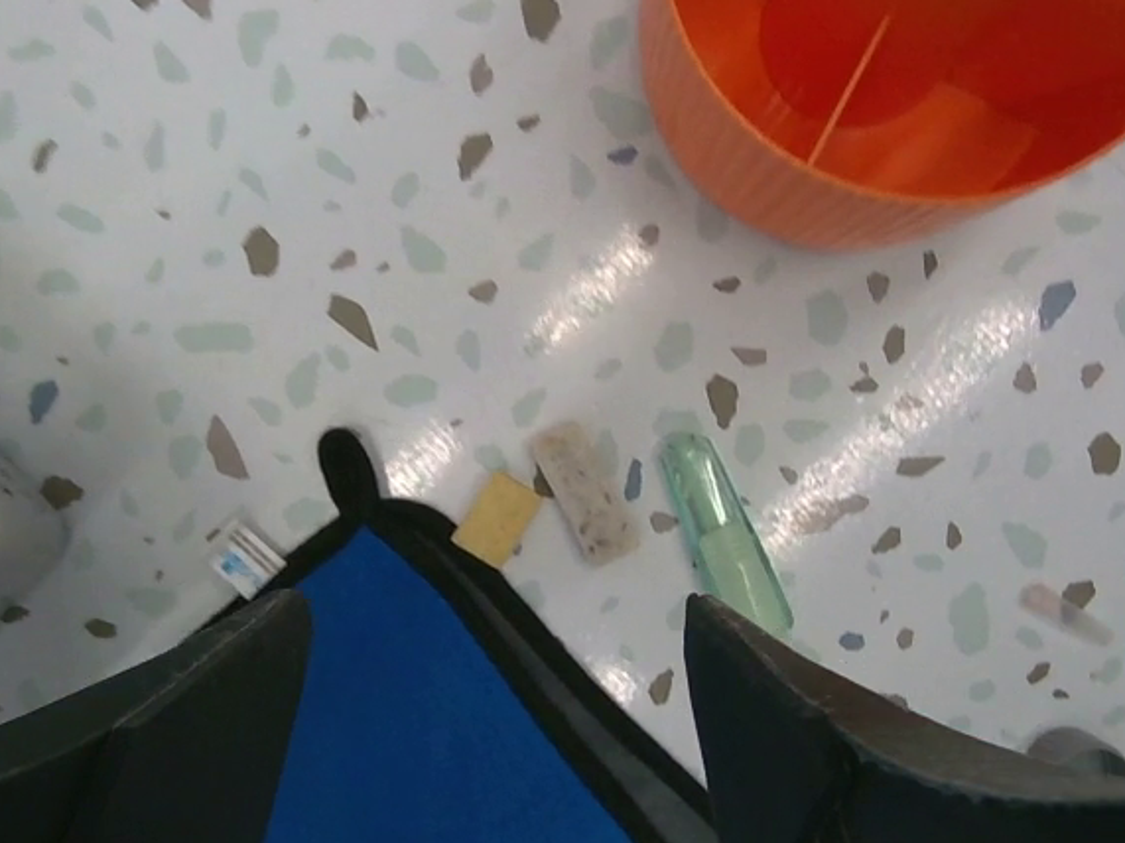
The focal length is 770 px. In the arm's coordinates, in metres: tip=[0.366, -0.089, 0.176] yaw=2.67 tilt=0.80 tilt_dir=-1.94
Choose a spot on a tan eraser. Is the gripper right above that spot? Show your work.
Tan eraser: pixel (505, 507)
Spot straight below the gripper: (551, 520)
Error right in the image ~ -0.017 m
Error up in the image ~ 0.006 m
Image right, in the arm's axes = (cos(yaw), sin(yaw)) = (cos(2.67), sin(2.67)) = (-0.891, 0.454)
Image up, in the arm's axes = (-sin(yaw), cos(yaw)) = (-0.454, -0.891)
Move = error right * image right + error up * image up = -0.017 * (-0.891, 0.454) + 0.006 * (-0.454, -0.891) = (0.012, -0.013) m
Goal = tip + move = (0.366, -0.089) + (0.012, -0.013) = (0.378, -0.102) m
Length of the move = sqrt(0.012**2 + (-0.013)**2) = 0.018 m
Lined up (within 0.02 m)? 0.018 < 0.02, so yes
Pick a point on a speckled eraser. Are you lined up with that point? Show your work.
Speckled eraser: pixel (595, 513)
Spot straight below the gripper: (551, 520)
Error right in the image ~ 0.017 m
Error up in the image ~ 0.004 m
Image right, in the arm's axes = (cos(yaw), sin(yaw)) = (cos(2.67), sin(2.67)) = (-0.891, 0.454)
Image up, in the arm's axes = (-sin(yaw), cos(yaw)) = (-0.454, -0.891)
Move = error right * image right + error up * image up = 0.017 * (-0.891, 0.454) + 0.004 * (-0.454, -0.891) = (-0.017, 0.004) m
Goal = tip + move = (0.366, -0.089) + (-0.017, 0.004) = (0.349, -0.085) m
Length of the move = sqrt((-0.017)**2 + 0.004**2) = 0.017 m
Lined up (within 0.02 m)? 0.017 < 0.02, so yes
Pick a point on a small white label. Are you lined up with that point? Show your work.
Small white label: pixel (241, 560)
Spot straight below the gripper: (551, 520)
Error right in the image ~ -0.122 m
Error up in the image ~ -0.016 m
Image right, in the arm's axes = (cos(yaw), sin(yaw)) = (cos(2.67), sin(2.67)) = (-0.891, 0.454)
Image up, in the arm's axes = (-sin(yaw), cos(yaw)) = (-0.454, -0.891)
Move = error right * image right + error up * image up = -0.122 * (-0.891, 0.454) + (-0.016) * (-0.454, -0.891) = (0.116, -0.041) m
Goal = tip + move = (0.366, -0.089) + (0.116, -0.041) = (0.482, -0.130) m
Length of the move = sqrt(0.116**2 + (-0.041)**2) = 0.123 m
Lined up (within 0.02 m)? 0.123 >= 0.02, so no
